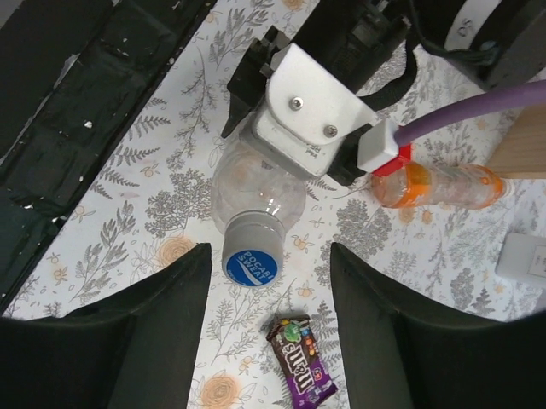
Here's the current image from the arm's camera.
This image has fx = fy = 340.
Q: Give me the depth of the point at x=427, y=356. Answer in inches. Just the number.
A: 2.2
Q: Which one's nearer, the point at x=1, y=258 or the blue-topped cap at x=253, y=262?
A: blue-topped cap at x=253, y=262
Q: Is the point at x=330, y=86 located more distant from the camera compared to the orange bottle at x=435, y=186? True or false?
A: false
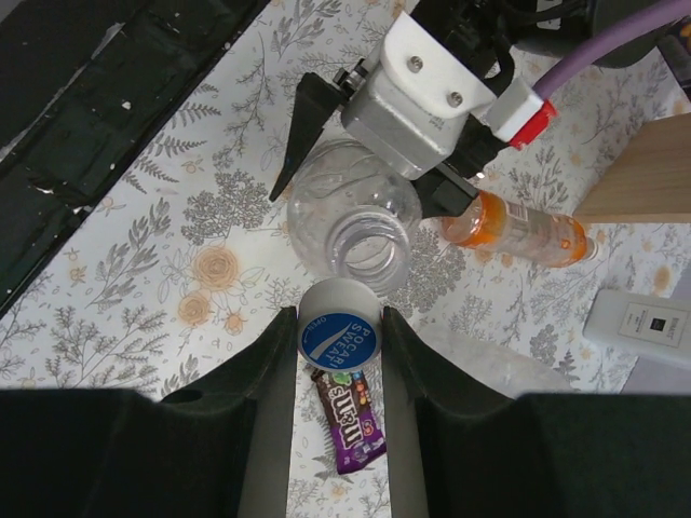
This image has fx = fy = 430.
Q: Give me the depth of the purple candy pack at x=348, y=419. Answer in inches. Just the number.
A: 17.2
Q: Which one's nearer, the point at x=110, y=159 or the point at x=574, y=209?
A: point at x=110, y=159
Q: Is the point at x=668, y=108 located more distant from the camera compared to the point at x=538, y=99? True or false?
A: true
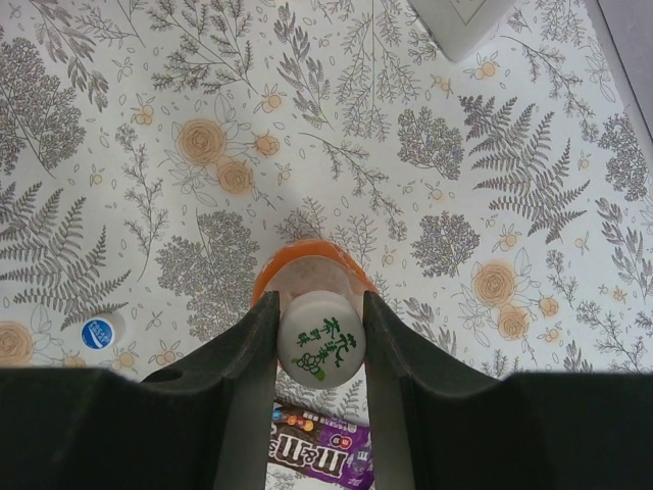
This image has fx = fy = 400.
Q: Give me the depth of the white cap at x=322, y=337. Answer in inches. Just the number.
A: 4.9
